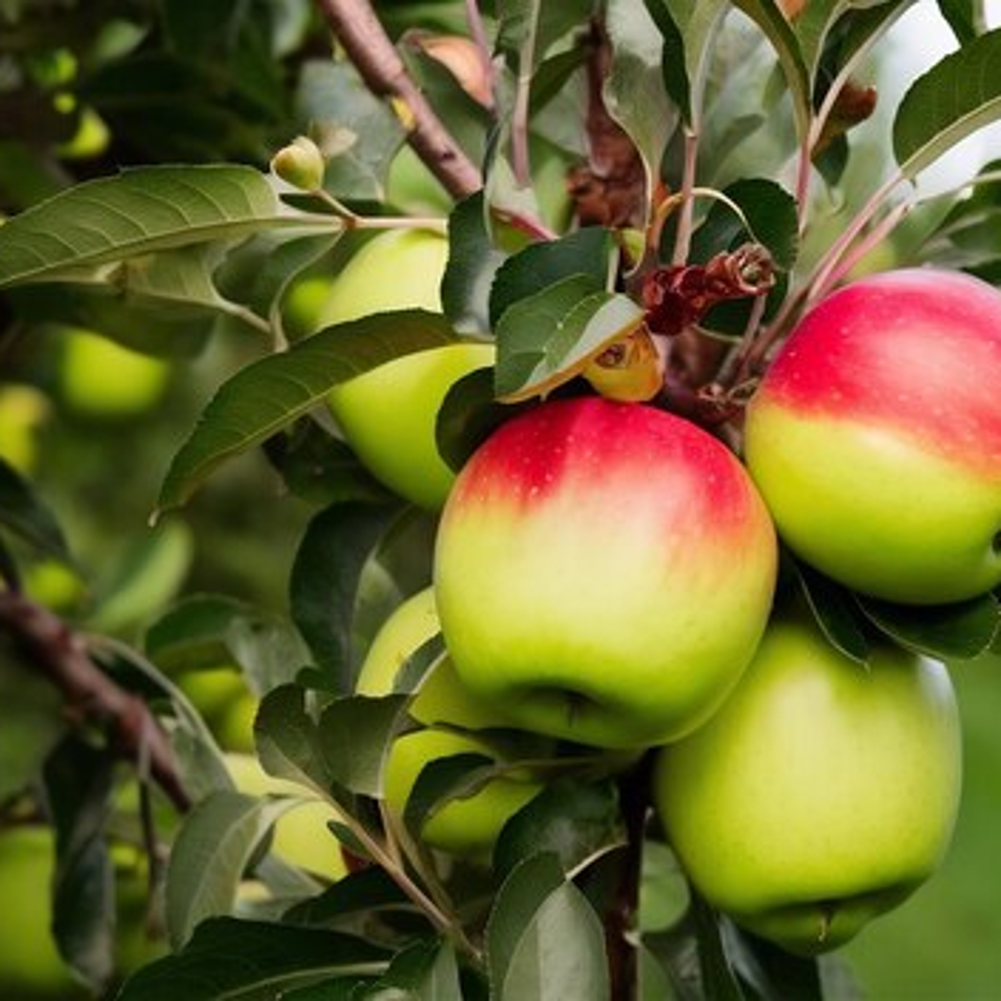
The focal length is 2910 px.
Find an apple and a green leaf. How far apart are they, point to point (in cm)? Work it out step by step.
Apple: at (604, 573), depth ≈ 62.4 cm
Green leaf: at (120, 226), depth ≈ 63.9 cm
Gap across the image ≈ 13.1 cm
Depth gap = 63.9 − 62.4 = 1.5 cm
Distance = √(gap across the image² + depth gap²) = √(13.1² + 1.5²) = 13.2 cm
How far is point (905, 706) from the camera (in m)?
0.68
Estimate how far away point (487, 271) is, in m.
0.64
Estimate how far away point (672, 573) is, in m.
0.62
